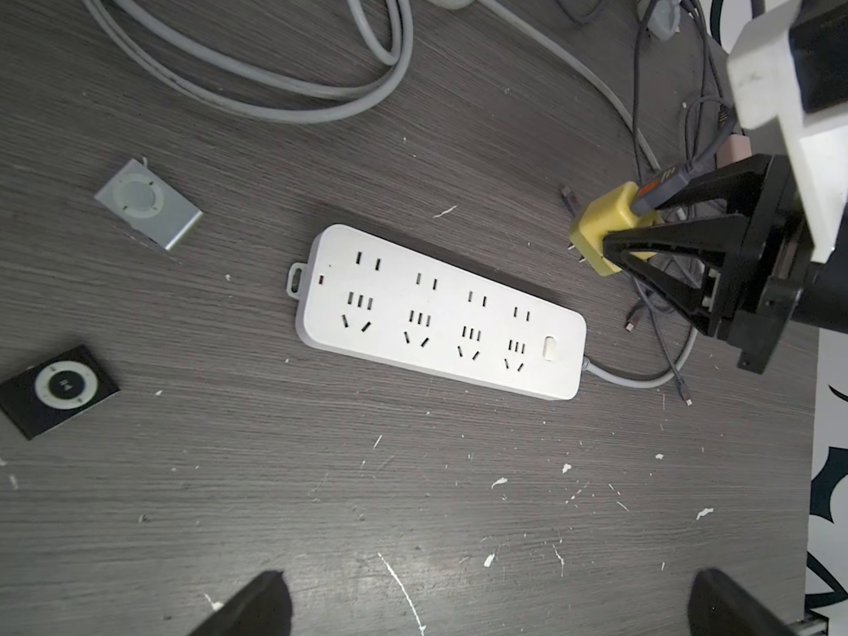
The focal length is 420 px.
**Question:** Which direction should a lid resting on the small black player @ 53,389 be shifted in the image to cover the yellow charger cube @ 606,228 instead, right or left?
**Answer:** Right

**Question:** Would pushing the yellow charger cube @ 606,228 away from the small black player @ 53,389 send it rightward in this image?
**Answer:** Yes

